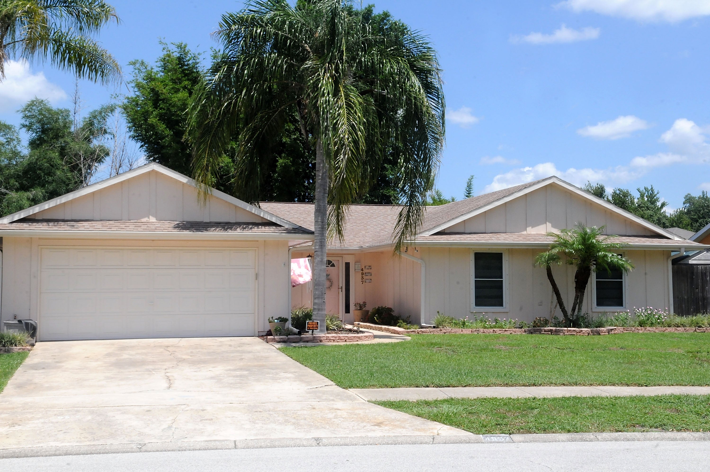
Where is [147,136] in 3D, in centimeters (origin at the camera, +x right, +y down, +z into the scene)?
(-1037, -497, 3234)

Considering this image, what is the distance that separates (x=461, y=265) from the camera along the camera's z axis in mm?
18281

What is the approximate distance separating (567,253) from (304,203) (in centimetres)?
1227

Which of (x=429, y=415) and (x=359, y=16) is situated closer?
(x=429, y=415)

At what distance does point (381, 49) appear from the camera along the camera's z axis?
14.8m

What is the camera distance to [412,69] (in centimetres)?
1503

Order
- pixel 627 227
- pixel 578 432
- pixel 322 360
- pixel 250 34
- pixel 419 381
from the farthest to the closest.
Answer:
pixel 627 227 → pixel 250 34 → pixel 322 360 → pixel 419 381 → pixel 578 432

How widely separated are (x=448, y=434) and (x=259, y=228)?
948 cm

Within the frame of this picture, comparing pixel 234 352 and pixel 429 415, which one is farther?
pixel 234 352

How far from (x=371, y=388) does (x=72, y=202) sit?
921cm

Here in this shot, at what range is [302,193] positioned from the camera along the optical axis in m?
32.1

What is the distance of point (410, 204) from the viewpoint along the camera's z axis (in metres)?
15.4

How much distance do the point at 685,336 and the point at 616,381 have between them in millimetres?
7964

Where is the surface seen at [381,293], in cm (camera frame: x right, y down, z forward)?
(86, 186, 2103)

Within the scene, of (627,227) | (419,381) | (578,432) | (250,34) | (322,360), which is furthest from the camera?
(627,227)

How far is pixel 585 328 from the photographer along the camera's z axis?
1738 cm

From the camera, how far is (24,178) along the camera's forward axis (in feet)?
113

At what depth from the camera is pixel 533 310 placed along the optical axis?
1858cm

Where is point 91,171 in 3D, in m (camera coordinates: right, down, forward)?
(-15.10, -3.68, 37.22)

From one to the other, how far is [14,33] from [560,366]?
12.9 meters

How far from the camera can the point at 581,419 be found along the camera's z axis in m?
7.51

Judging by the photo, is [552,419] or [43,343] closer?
[552,419]

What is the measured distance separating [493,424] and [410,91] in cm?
874
